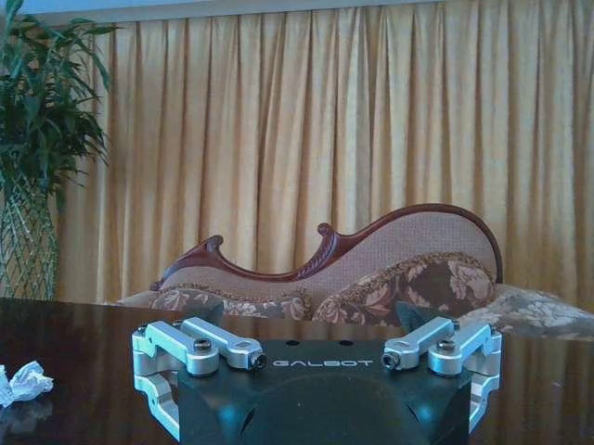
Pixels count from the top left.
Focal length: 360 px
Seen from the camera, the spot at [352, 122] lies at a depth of 226 cm.
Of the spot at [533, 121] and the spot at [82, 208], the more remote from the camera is the spot at [82, 208].
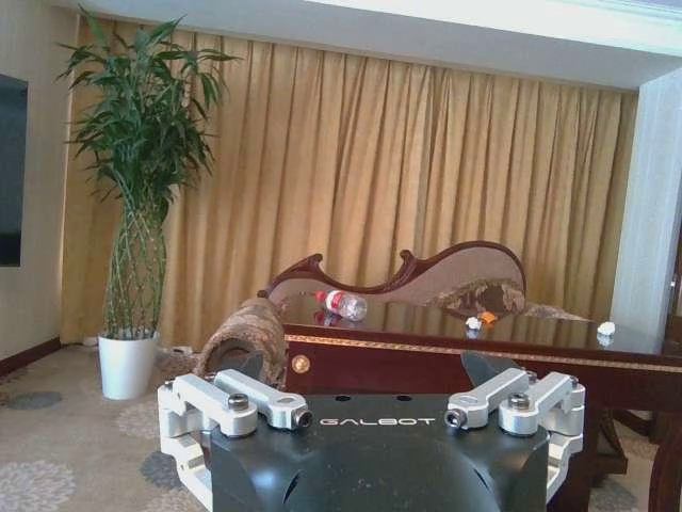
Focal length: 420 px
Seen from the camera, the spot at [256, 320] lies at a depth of 193 cm.
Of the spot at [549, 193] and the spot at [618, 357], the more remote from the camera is the spot at [549, 193].
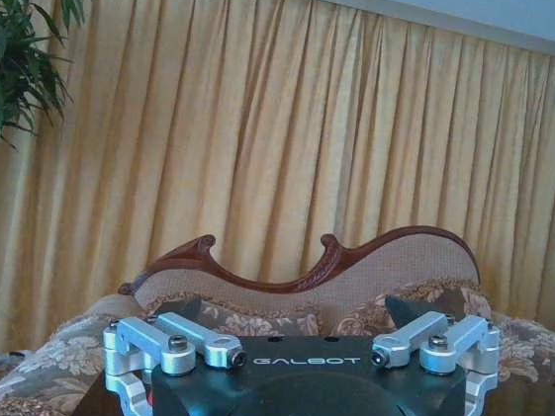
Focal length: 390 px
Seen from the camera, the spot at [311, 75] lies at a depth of 236 cm.
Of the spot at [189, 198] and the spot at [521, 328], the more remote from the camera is the spot at [189, 198].
